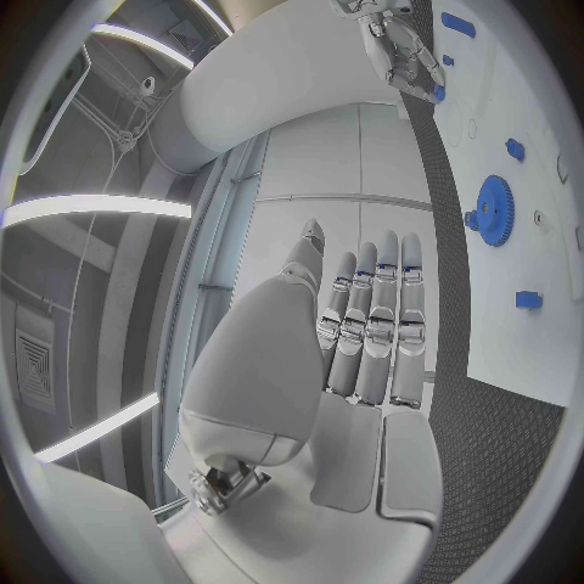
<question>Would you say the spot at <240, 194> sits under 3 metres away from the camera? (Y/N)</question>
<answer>Y.</answer>
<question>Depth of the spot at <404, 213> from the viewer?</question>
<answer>0.79 metres.</answer>
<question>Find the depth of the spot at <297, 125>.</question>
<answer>1.30 metres.</answer>
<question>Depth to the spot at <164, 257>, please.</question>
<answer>1.39 metres.</answer>
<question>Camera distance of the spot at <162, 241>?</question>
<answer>1.34 metres.</answer>
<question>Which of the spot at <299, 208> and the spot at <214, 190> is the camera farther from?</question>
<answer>The spot at <214, 190>.</answer>
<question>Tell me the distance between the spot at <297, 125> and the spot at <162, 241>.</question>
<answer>1.63 metres.</answer>
